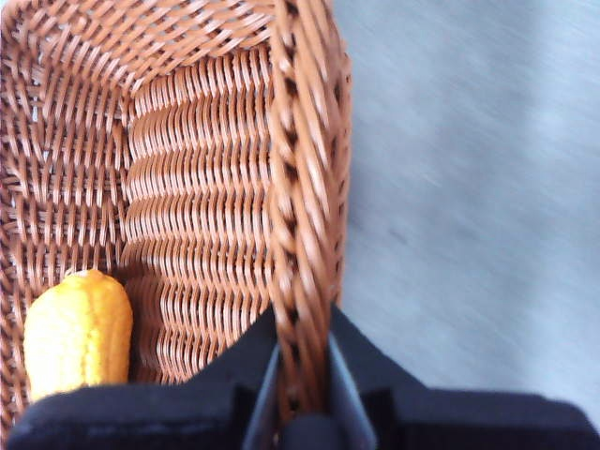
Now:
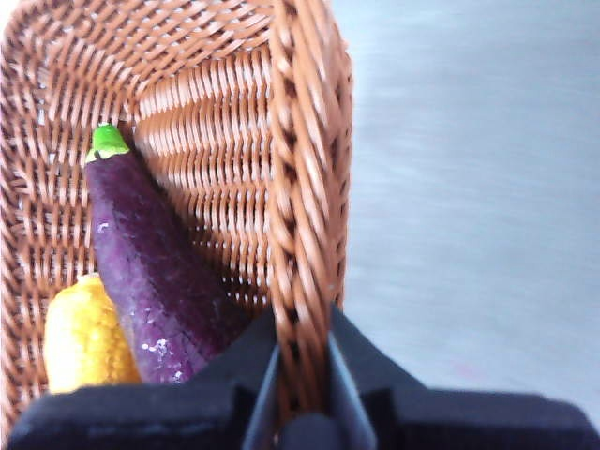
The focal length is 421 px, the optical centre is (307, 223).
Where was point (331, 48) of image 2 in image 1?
moved
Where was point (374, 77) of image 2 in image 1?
out of view
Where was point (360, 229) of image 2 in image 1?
[571, 37]
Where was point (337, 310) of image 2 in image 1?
on the gripper
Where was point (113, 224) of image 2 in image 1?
moved
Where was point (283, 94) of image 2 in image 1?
moved
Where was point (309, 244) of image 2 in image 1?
moved
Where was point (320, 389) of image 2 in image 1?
on the gripper
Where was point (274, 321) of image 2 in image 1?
on the gripper
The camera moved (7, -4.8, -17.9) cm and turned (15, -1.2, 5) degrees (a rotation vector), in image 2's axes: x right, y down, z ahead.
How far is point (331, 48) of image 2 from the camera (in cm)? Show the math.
Match in image 1: it moved, so can't triangulate
Estimated depth: about 10.2 cm
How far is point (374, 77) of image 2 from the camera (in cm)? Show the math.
Match in image 1: out of view, so can't triangulate
Estimated depth: about 43.0 cm
